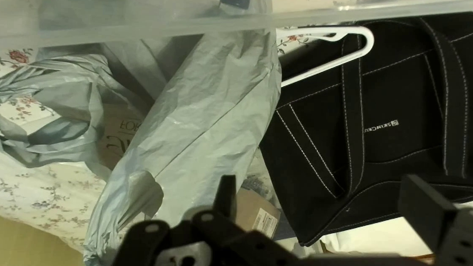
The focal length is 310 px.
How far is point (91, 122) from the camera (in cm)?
33.8
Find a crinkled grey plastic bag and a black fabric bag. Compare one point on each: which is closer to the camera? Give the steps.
Crinkled grey plastic bag: at (68, 81), depth ~ 31.9 cm
Black fabric bag: at (418, 111), depth ~ 47.8 cm
Depths: 31.9 < 47.8
Closer: crinkled grey plastic bag
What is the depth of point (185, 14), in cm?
35.2
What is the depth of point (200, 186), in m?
0.315
